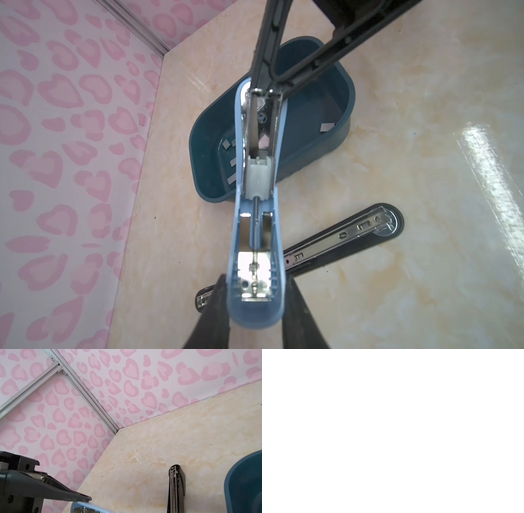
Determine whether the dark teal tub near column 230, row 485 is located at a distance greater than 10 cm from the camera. Yes
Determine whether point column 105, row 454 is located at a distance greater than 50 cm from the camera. Yes
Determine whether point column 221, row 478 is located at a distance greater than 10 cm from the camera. Yes
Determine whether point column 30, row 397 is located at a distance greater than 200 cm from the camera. No
